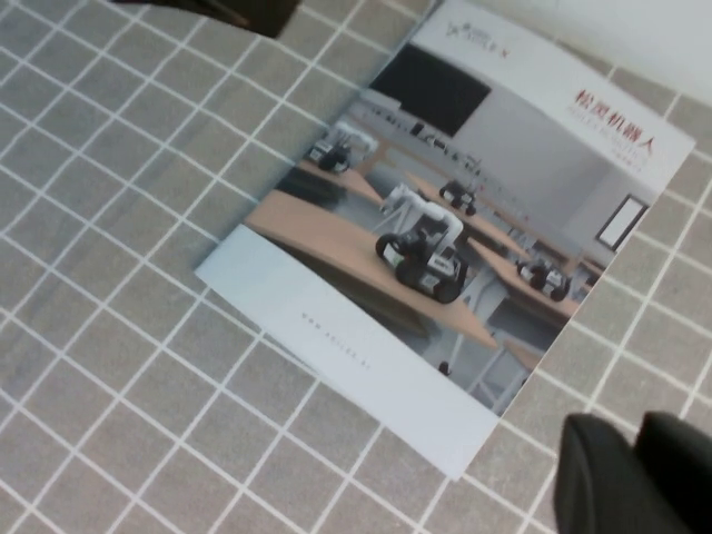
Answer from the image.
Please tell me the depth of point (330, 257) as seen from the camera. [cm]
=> That's 43.9 cm.
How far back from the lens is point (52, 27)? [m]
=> It's 0.531 m away.
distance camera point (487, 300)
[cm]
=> The camera is 42.9 cm from point (487, 300).
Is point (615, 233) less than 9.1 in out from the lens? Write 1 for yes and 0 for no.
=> 0
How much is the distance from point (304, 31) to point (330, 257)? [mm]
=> Around 188 mm.
